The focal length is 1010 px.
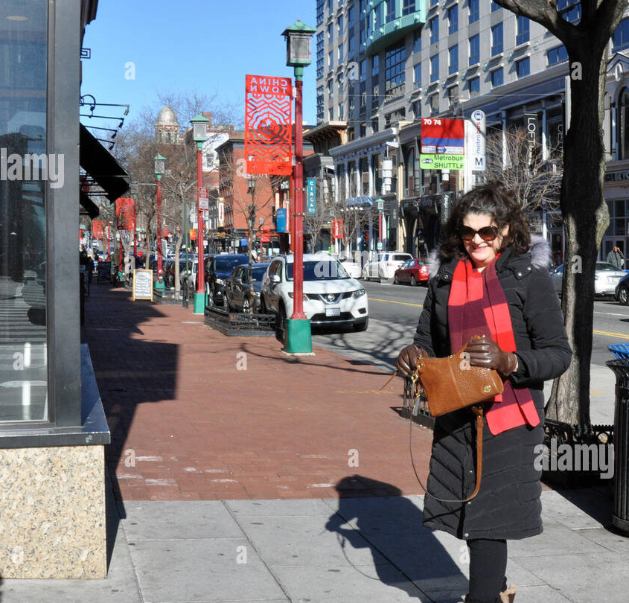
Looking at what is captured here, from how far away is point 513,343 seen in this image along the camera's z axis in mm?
3991

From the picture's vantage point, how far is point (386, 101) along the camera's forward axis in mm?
71763

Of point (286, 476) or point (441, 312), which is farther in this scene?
point (286, 476)

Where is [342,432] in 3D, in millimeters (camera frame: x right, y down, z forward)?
(258, 1222, 9359)

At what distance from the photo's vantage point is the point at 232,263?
110 ft

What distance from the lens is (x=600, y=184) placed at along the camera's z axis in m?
7.52

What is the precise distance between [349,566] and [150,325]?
17.6m

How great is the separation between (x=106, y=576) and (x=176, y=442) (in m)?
3.58

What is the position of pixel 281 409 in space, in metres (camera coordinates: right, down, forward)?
(-0.34, 1.14, 10.65)

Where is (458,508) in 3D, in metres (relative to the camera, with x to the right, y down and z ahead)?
(0.58, 0.83, 4.03)

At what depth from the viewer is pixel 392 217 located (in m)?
70.0

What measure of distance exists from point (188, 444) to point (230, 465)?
871 mm

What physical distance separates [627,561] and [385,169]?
62.6m

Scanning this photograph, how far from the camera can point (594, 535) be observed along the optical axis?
20.1 feet

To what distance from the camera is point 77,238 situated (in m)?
5.14

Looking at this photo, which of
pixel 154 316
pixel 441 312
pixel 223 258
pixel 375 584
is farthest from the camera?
pixel 223 258

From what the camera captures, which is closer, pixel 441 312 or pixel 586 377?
pixel 441 312

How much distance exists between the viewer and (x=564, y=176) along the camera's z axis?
25.6ft

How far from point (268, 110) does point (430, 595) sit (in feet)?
52.7

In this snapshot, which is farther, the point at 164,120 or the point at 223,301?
the point at 164,120

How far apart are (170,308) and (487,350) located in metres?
26.6

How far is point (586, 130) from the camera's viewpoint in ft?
24.8

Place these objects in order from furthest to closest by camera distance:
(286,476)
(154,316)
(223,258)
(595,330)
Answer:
(223,258)
(154,316)
(595,330)
(286,476)
